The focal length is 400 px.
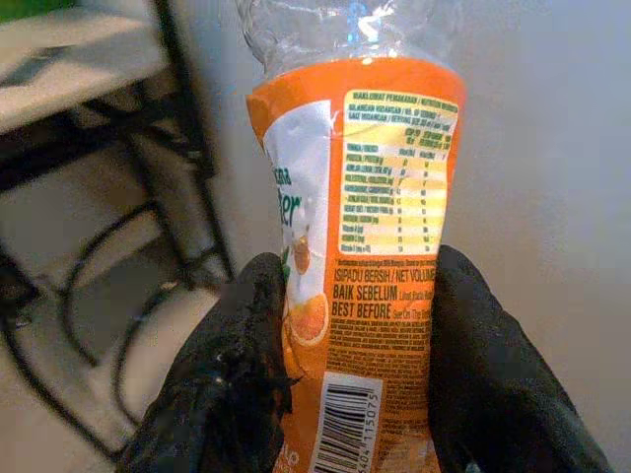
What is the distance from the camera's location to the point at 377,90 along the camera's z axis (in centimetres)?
6.6

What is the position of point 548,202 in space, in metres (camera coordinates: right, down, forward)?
(0.196, -0.025, 0.335)

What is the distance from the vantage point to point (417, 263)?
6.9 centimetres

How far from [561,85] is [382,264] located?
0.941 ft

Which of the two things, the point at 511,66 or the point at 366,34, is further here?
the point at 511,66

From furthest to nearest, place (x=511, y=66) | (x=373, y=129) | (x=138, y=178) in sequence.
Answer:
(x=138, y=178) → (x=511, y=66) → (x=373, y=129)

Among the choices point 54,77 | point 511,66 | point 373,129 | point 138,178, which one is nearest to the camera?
point 373,129

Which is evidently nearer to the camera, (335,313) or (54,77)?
(335,313)

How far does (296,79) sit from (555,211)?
33.5cm

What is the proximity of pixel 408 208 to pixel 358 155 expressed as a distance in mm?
12

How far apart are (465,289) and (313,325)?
2.7cm

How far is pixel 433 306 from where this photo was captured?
0.234ft

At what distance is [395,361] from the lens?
0.229 feet

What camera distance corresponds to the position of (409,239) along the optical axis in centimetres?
6.8

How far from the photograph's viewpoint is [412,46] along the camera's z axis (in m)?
0.071

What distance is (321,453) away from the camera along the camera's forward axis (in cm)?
7.5

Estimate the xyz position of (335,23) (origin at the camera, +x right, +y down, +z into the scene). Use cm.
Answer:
(0.4, -3.9, 7.4)

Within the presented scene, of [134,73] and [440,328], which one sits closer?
[440,328]

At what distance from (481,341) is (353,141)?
0.123 feet

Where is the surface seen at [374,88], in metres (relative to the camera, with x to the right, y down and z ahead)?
(0.010, -0.024, 0.066)

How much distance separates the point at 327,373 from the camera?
0.233ft

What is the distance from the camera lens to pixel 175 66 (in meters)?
0.483
